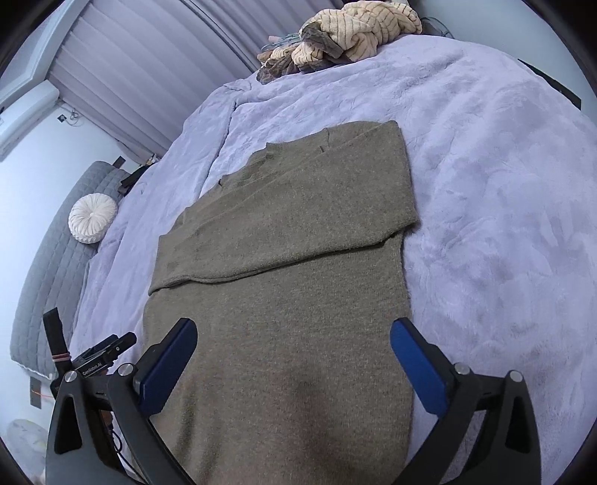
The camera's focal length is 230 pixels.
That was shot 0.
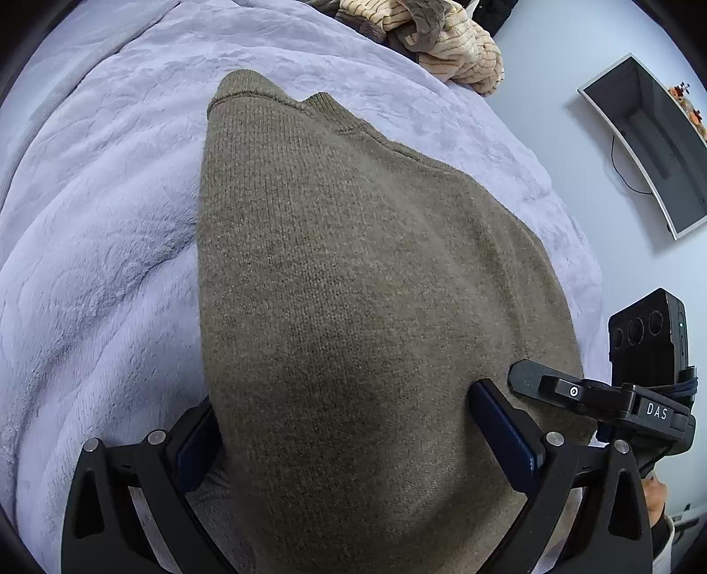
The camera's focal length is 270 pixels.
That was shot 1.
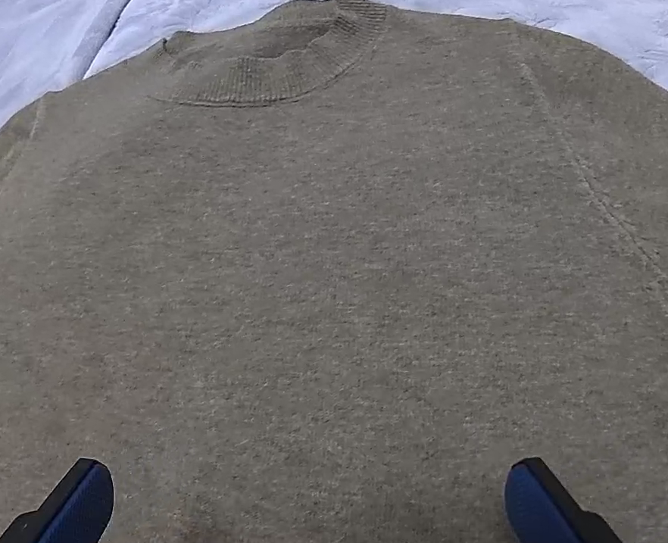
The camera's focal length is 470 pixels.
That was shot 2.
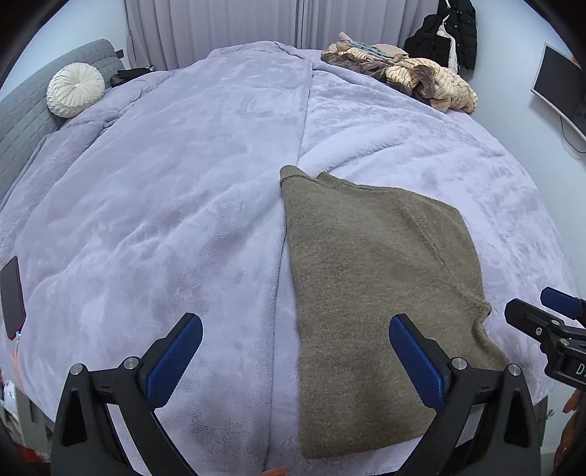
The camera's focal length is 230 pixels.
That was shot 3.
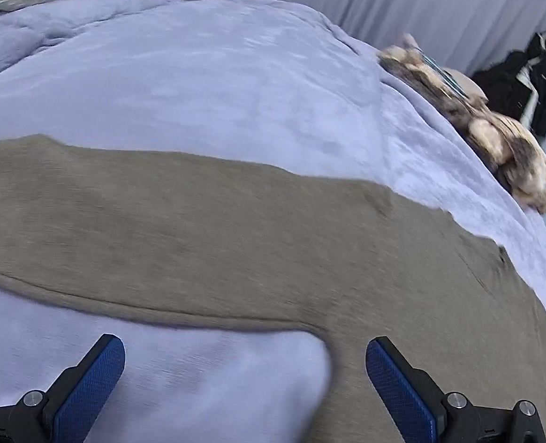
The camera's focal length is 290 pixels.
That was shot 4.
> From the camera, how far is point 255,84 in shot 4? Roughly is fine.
13 inches
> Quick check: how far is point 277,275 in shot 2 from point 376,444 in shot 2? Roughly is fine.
3 inches
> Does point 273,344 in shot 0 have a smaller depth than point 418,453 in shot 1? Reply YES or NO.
NO
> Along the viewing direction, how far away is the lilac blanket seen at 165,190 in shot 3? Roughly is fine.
11 inches
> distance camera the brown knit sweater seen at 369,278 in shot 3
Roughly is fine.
7 inches
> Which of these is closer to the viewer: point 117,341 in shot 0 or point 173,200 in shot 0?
point 117,341 in shot 0
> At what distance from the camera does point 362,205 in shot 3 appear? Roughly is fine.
10 inches
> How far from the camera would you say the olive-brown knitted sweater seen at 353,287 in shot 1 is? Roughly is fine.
3 inches
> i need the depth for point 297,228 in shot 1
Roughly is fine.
3 inches
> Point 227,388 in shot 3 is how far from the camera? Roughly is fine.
6 inches
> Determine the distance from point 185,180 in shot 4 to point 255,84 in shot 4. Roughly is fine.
8 inches
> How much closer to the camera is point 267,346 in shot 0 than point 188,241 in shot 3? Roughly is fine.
2 inches
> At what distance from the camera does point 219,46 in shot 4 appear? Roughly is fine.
15 inches
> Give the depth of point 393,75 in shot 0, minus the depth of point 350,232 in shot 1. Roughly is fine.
7 inches
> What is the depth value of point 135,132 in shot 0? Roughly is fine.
61 inches
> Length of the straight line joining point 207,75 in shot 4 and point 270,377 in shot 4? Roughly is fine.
12 inches
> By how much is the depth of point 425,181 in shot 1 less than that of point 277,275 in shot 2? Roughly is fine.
2 inches
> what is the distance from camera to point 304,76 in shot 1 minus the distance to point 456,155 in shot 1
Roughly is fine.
-2 inches
